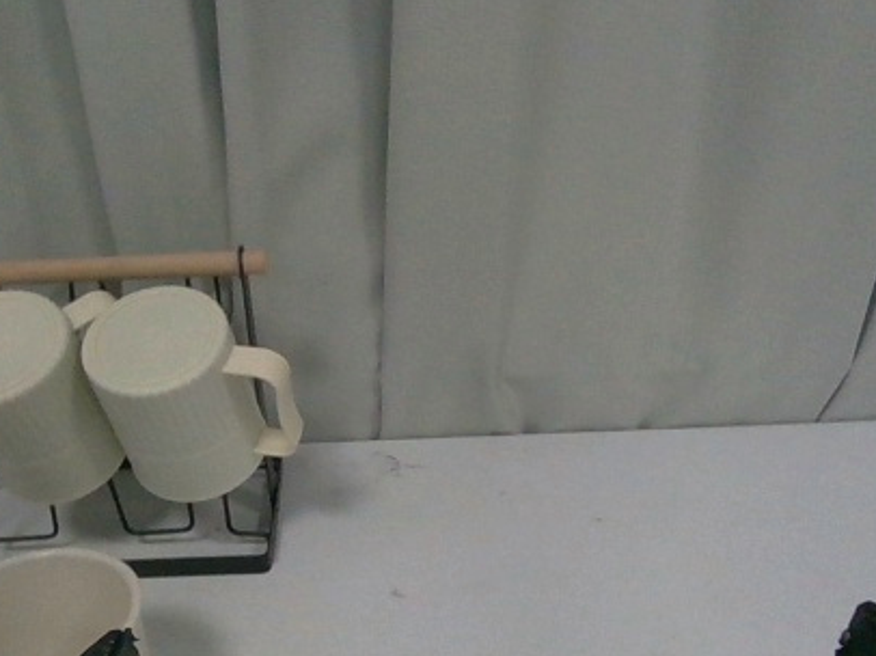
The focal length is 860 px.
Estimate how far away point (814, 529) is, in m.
0.538
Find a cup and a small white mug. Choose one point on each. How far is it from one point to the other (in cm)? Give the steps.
Cup: at (169, 372), depth ≈ 41.6 cm
Small white mug: at (1, 361), depth ≈ 41.9 cm
Gap in the image plane ≈ 8.4 cm
Depth gap = 41.9 − 41.6 = 0.3 cm
Total distance = √(gap in the image plane² + depth gap²) = √(8.4² + 0.3²) = 8.4 cm
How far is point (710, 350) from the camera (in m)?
0.595
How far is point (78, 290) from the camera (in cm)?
48.1
